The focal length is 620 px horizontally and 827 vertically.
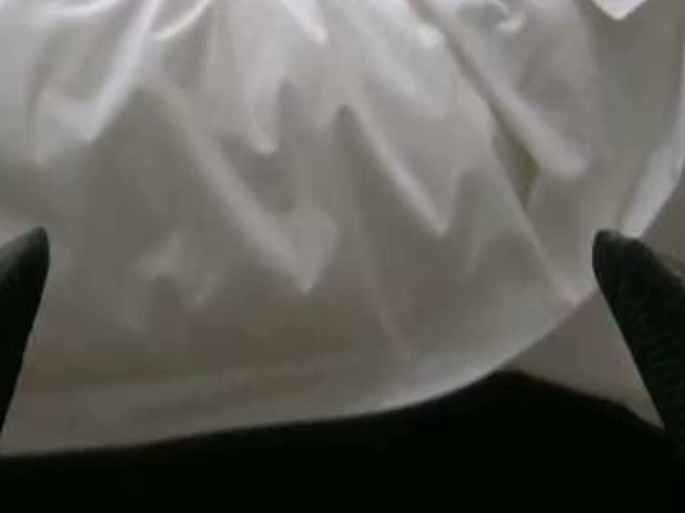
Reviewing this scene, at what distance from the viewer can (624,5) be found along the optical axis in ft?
1.304

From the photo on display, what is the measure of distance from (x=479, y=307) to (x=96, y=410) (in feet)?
0.808

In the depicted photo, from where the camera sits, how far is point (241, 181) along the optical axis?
1.204ft

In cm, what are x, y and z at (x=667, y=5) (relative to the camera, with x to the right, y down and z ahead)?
(19.7, -11.5, 40.1)

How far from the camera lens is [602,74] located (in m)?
0.402

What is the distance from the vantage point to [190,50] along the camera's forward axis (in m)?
0.362

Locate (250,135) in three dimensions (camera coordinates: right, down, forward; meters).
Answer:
(-0.057, -0.054, 0.370)

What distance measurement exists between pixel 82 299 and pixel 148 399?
0.214 ft

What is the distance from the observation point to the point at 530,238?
0.407m

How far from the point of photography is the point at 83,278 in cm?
34.5

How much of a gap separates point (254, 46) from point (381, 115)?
86 millimetres

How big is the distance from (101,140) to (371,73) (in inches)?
6.68

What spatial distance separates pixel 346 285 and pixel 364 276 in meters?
0.012

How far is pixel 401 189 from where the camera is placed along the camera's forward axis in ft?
1.283

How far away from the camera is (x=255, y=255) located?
37.0 cm

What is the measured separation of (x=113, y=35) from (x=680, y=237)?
0.471 metres

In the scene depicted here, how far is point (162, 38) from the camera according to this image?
0.356m

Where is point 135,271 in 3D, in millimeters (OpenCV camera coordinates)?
(-122, 7, 353)
